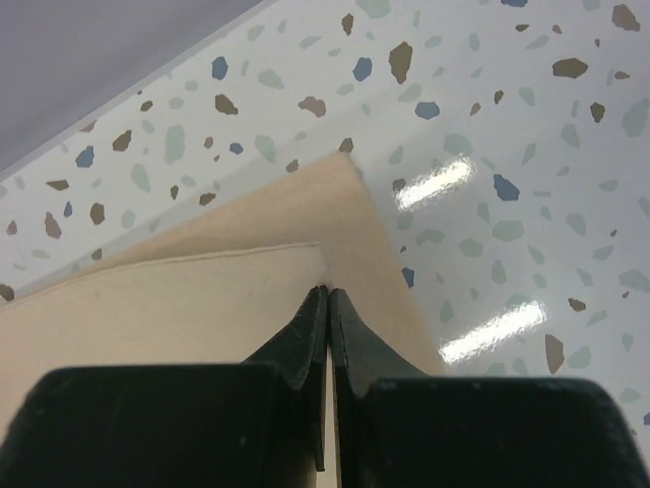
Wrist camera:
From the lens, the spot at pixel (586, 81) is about 25.5 centimeters away.
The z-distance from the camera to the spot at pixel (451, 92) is 26.4 centimeters.
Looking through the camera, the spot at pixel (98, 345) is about 29.0 centimeters away.
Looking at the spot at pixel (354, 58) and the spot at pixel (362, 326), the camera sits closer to the spot at pixel (362, 326).
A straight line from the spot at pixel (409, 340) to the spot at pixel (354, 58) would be 19.6 centimeters long.
